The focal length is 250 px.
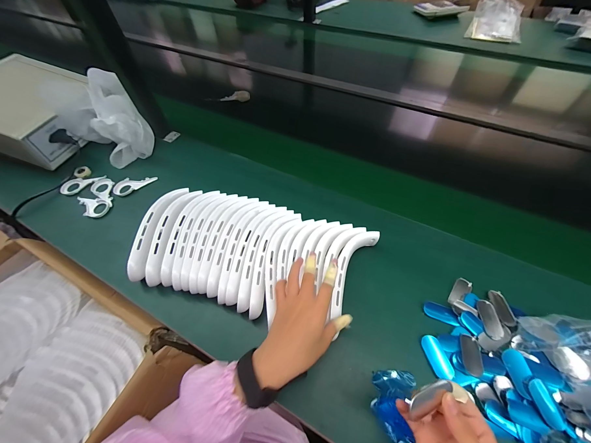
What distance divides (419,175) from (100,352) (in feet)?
6.256

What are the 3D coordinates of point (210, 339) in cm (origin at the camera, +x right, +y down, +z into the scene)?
(-13.8, 19.3, 40.9)

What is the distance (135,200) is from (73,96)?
1.097ft

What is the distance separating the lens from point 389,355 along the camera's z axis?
1.298 feet

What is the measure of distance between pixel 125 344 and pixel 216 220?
0.254 metres

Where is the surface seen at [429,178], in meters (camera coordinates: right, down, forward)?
(0.957, -0.305, 1.791)

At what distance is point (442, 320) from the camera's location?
0.400 m

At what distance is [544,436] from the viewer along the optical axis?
0.312 metres

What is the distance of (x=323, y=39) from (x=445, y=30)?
499mm

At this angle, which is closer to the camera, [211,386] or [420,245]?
[211,386]

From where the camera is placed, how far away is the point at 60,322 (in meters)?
0.447

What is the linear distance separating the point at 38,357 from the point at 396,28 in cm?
151.9

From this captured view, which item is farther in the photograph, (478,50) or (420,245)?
(478,50)

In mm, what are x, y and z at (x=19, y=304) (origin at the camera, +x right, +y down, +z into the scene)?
(-509, 153, 465)

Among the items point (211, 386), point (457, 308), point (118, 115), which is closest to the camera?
point (211, 386)

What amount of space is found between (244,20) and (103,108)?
39.03 inches

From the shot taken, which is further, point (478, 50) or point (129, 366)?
point (478, 50)

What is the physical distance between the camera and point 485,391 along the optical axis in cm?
34.4

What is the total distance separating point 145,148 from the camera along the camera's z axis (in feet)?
2.102

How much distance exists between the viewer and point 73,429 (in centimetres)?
35.3

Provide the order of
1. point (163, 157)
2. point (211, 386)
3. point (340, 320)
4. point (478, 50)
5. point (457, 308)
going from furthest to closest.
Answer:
1. point (478, 50)
2. point (163, 157)
3. point (457, 308)
4. point (340, 320)
5. point (211, 386)

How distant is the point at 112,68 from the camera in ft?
1.846

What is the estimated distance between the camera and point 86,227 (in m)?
0.550
